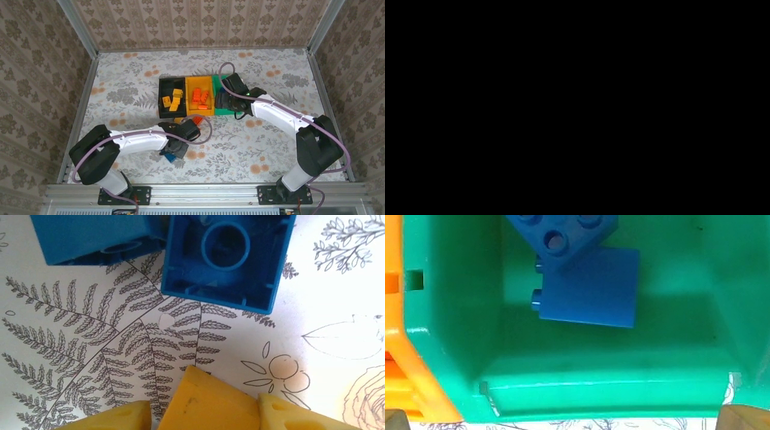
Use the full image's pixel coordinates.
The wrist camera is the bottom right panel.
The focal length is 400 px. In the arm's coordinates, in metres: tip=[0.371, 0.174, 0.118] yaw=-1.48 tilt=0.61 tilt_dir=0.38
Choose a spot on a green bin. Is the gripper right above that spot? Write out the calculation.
Green bin: pixel (741, 232)
Spot straight below the gripper: (591, 390)
Gap right in the image ≈ 0.054 m
Gap up in the image ≈ 0.054 m
Image right, in the arm's axes = (cos(yaw), sin(yaw)) = (cos(-1.48), sin(-1.48)) = (0.091, -0.996)
Image up, in the arm's axes = (-sin(yaw), cos(yaw)) = (0.996, 0.091)
Move = gap right · image right + gap up · image up = 0.054 · (0.091, -0.996) + 0.054 · (0.996, 0.091) = (0.059, -0.049) m
Target = tip + move = (0.371, 0.174) + (0.059, -0.049) = (0.430, 0.125) m
Length of the move = √(0.059² + (-0.049)²) = 0.077 m
Lined up (within 0.02 m)? 0.077 ≥ 0.02, so no
